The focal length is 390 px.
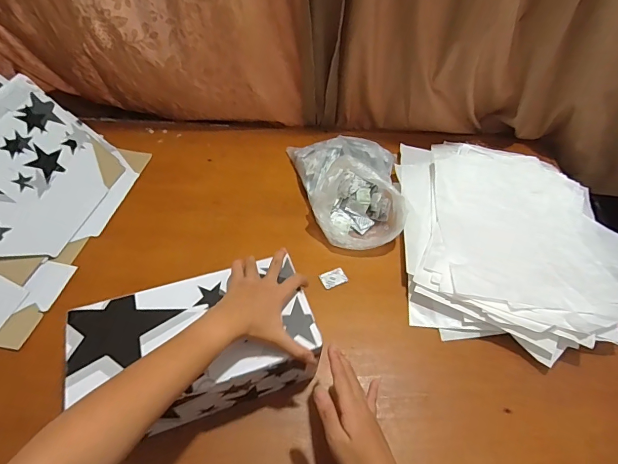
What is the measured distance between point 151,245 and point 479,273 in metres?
0.537

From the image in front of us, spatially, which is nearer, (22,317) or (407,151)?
(22,317)

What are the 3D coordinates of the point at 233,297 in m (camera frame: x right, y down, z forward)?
(-0.084, 0.074, 0.440)

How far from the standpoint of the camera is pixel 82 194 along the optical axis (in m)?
0.687

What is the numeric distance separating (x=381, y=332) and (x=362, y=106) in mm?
508

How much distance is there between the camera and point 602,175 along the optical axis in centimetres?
89.2

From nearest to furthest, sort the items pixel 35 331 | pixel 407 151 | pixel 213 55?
pixel 35 331 → pixel 213 55 → pixel 407 151

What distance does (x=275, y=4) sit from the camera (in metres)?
0.679

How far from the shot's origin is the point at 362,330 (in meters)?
0.593

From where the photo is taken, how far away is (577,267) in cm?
64.5

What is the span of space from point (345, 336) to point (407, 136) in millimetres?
532

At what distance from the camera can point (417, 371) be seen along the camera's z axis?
559 mm

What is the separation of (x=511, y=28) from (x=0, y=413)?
0.947m

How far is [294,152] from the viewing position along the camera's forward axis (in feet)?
2.634

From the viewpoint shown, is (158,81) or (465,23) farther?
(158,81)

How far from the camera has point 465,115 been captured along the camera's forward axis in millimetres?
828

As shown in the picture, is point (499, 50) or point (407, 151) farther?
point (407, 151)

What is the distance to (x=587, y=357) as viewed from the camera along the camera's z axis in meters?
0.570

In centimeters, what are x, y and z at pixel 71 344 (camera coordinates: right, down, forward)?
(-26.9, 12.8, 45.1)

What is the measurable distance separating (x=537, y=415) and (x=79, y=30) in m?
0.954

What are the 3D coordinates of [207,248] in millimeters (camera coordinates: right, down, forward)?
(-176, 29, 682)

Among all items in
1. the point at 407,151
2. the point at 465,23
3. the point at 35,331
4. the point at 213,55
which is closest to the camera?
the point at 35,331

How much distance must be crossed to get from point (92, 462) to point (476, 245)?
0.616 m
